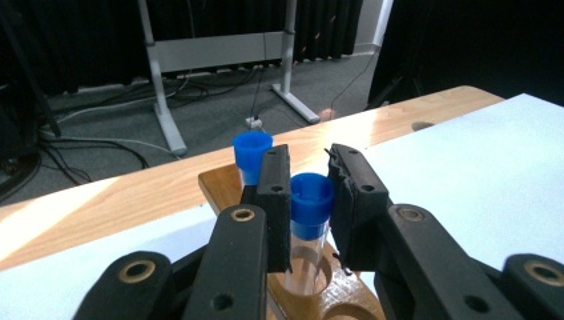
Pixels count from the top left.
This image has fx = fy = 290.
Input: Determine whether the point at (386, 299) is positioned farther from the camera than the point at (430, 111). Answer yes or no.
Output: No
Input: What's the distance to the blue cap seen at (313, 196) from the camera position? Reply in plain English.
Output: The depth is 3.6 inches.
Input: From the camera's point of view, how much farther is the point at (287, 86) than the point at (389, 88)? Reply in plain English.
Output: 13.0 inches.
